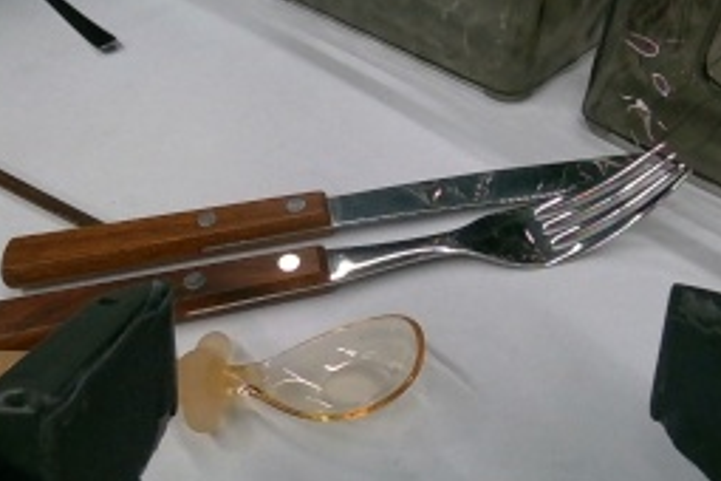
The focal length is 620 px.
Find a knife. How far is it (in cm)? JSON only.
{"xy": [63, 256], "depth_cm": 17.7}
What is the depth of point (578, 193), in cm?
18.6
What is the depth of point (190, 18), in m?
0.292
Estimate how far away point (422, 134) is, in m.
0.218
